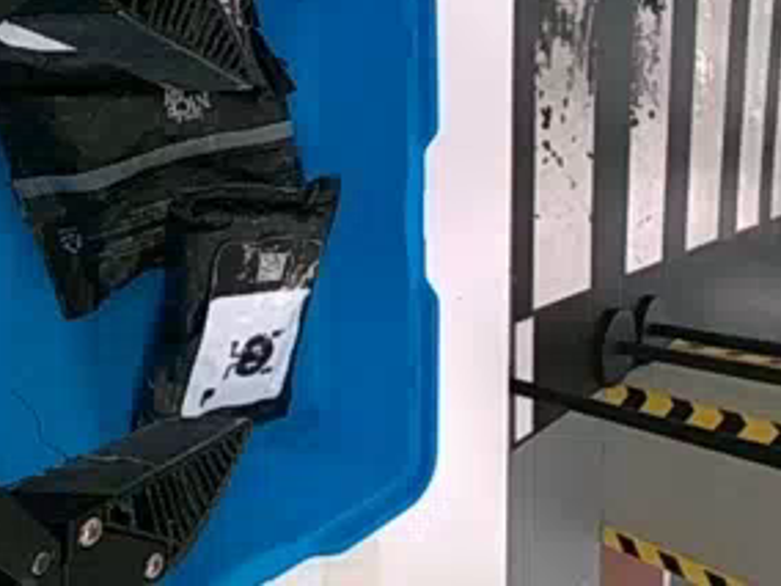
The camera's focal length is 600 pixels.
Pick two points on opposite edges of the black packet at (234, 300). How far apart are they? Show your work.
Real size ≈ 6.4 cm
Endpoints: (169, 290), (302, 311)
Size in pixels = √((302 - 169)² + (311 - 290)²) = 135 px
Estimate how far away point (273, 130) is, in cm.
28.5
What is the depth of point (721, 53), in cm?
324.8
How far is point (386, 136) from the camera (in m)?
0.317
